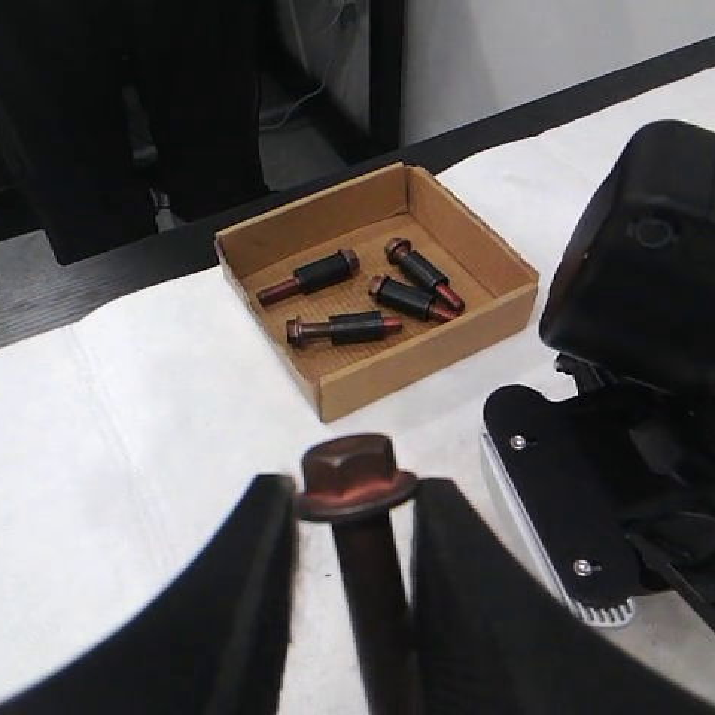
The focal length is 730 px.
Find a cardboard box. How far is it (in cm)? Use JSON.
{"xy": [419, 365], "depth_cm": 43.4}
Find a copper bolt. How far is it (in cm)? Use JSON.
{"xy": [347, 480], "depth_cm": 11.8}
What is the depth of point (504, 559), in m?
0.090
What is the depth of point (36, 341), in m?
0.486
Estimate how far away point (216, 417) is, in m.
0.436
